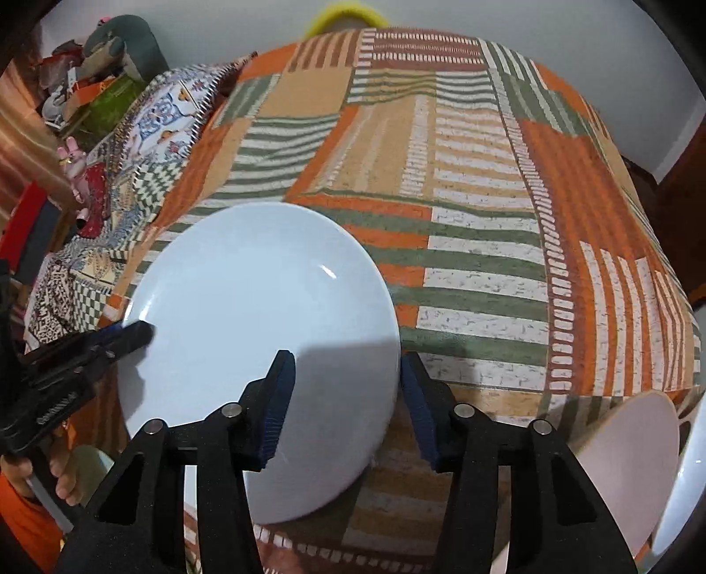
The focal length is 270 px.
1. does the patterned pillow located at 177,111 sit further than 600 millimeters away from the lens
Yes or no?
No
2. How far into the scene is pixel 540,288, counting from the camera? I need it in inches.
I'd say 5 inches.
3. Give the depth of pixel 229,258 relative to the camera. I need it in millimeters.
162 millimeters or so.
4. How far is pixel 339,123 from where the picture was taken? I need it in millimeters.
It's 274 millimeters away.
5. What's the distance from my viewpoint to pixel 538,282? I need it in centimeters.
Close to 13 centimeters.
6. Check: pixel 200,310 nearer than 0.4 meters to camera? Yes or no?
Yes
